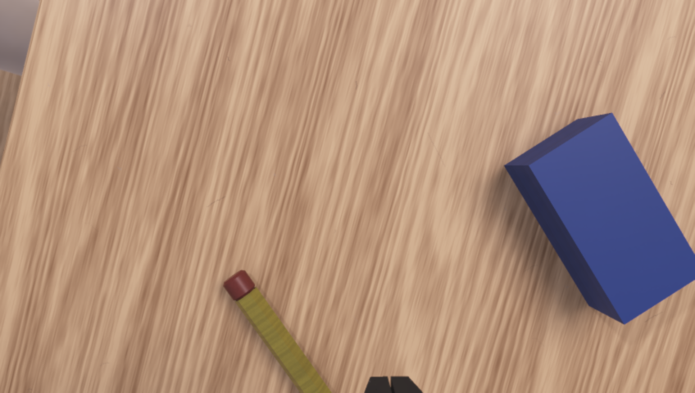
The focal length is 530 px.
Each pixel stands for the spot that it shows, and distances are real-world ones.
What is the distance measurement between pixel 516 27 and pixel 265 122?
105 millimetres

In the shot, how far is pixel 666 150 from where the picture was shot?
21.2 centimetres

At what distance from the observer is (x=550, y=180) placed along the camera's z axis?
0.184 m

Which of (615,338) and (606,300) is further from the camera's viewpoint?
(615,338)

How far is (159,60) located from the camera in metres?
0.201

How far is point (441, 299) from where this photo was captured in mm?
211

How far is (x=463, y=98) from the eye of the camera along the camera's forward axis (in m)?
0.207

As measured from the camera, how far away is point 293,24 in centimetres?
20.2

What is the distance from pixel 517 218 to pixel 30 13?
559 millimetres

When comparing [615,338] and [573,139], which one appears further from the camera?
[615,338]

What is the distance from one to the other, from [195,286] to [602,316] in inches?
6.49

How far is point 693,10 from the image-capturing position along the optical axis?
209mm

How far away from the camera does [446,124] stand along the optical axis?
0.207 m

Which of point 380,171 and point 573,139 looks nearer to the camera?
point 573,139

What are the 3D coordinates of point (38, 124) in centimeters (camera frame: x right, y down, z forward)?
(-11.8, -2.7, 20.0)

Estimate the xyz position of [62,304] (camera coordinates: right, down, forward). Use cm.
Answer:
(-11.1, 4.2, 20.5)

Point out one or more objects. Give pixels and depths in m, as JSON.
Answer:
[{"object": "pencil", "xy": [274, 333], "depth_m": 0.199}, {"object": "block", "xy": [604, 217], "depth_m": 0.186}]

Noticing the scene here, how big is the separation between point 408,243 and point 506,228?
0.040m
